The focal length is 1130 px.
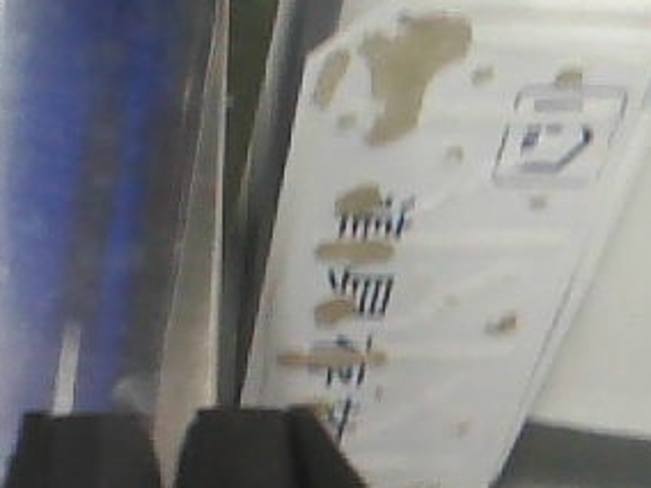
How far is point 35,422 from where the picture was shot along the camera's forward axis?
0.110m

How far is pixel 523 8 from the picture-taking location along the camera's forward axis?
89.2 centimetres

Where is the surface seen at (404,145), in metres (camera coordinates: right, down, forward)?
(0.066, -0.082, 0.952)

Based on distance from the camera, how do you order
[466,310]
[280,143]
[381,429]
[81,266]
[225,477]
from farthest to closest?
[381,429]
[466,310]
[280,143]
[81,266]
[225,477]

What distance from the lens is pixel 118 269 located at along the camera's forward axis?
1.170ft

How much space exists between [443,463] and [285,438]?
45.10 inches

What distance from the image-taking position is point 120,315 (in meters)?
0.342

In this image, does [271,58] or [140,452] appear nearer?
[140,452]

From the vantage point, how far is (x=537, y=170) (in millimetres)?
999

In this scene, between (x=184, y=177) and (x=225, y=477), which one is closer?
(x=225, y=477)

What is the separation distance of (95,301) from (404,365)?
0.795m

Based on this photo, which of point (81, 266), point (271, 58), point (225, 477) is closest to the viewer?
point (225, 477)

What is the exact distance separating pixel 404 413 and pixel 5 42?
79.3cm

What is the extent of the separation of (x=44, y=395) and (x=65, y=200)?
0.085m

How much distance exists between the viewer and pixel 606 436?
1.279 metres

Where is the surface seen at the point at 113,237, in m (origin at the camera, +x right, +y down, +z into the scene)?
(-0.069, -0.002, 0.368)

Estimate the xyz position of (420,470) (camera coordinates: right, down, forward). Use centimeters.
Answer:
(9.8, 23.8, 122.9)

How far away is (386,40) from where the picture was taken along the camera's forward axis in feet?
2.907

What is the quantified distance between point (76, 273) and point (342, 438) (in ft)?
2.770

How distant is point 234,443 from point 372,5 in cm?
79.7

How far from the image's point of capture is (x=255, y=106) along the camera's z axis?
2.876 ft

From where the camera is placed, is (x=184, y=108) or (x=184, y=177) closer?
(x=184, y=177)

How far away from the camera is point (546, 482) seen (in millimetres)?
1312
